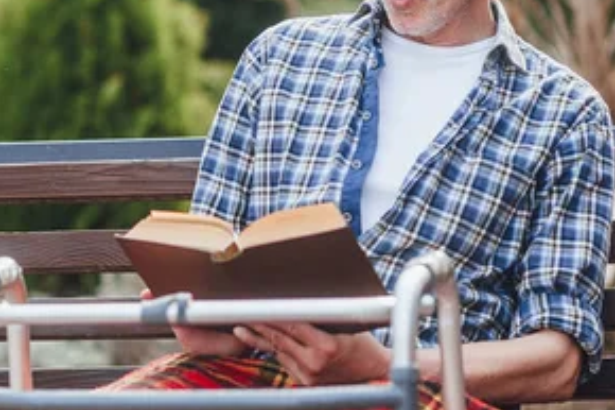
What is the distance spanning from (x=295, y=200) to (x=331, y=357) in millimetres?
966

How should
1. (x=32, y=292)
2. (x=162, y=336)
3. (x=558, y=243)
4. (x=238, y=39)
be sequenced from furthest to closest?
(x=238, y=39) → (x=32, y=292) → (x=162, y=336) → (x=558, y=243)

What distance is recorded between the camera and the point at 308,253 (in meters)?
4.74

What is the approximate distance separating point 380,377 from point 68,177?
149cm

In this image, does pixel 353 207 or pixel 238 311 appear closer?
pixel 238 311

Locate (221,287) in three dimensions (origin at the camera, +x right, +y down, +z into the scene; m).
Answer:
(-0.12, 0.12, 4.96)

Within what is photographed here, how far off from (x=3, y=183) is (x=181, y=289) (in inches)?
69.3

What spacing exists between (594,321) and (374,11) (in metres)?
0.79

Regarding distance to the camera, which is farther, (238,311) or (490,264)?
(490,264)

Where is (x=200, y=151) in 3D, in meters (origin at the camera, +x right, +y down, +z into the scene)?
(-0.20, -0.10, 6.78)

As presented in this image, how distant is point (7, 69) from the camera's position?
12974mm

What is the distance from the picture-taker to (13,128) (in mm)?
12913

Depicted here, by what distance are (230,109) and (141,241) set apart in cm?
154

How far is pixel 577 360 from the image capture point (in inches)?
231

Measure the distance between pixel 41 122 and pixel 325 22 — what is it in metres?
6.50

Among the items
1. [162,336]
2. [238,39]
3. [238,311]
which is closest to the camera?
[238,311]

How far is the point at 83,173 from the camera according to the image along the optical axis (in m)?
6.70

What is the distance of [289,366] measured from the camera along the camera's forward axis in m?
5.26

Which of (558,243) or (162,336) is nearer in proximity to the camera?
(558,243)

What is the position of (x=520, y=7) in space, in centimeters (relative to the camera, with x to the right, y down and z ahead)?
(67, -62, 1117)

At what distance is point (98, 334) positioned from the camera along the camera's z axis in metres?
6.91

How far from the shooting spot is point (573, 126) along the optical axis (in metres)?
6.05

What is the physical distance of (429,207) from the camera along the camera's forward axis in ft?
19.6
